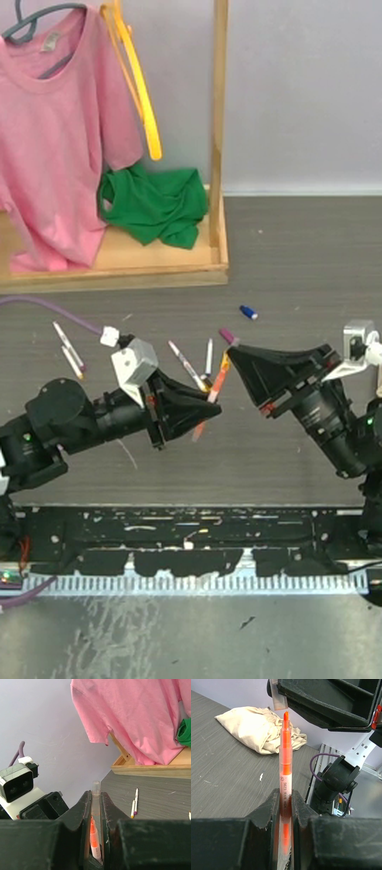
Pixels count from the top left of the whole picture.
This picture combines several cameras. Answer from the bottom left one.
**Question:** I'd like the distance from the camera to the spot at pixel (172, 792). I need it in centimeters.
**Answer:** ~52.0 cm

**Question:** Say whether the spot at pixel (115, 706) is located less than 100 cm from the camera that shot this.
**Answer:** yep

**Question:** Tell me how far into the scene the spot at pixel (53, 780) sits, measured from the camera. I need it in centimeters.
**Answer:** ~79.4 cm

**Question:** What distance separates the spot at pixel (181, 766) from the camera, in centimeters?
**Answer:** ~51.0 cm

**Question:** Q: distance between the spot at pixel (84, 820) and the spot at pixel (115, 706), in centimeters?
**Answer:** ~54.2 cm

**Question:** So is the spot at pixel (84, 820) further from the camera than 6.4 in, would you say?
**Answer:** nope

